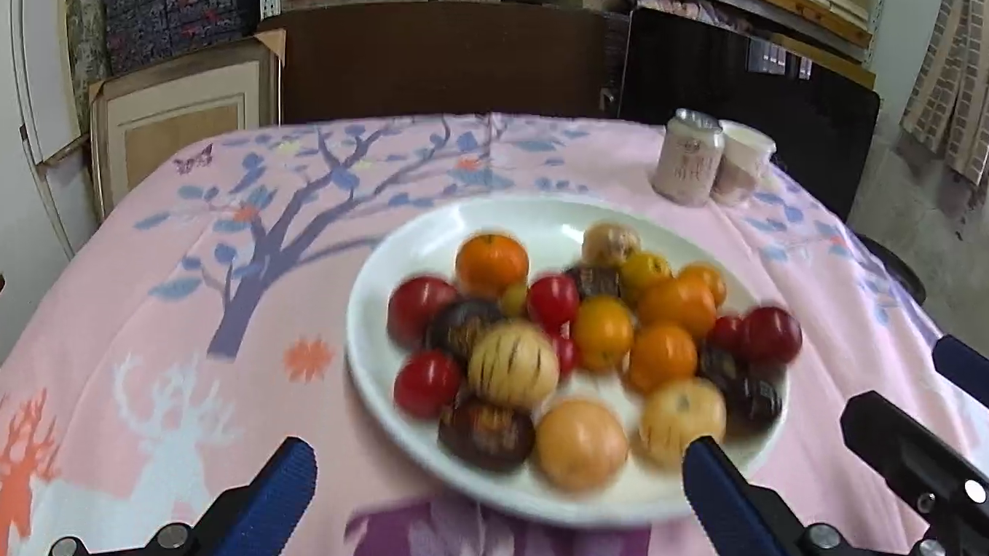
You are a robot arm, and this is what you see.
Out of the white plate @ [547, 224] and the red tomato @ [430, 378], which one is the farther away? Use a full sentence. Comparing the white plate @ [547, 224] with the red tomato @ [430, 378], the object at greater depth is the white plate.
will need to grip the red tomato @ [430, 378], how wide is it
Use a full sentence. The span of the red tomato @ [430, 378] from edge to edge is 2.7 cm.
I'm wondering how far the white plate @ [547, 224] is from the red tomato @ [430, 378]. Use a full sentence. The Euclidean distance from the red tomato @ [430, 378] to the white plate @ [547, 224] measures 18.4 cm.
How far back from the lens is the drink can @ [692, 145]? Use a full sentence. Looking through the camera, the drink can @ [692, 145] is about 39.6 cm away.
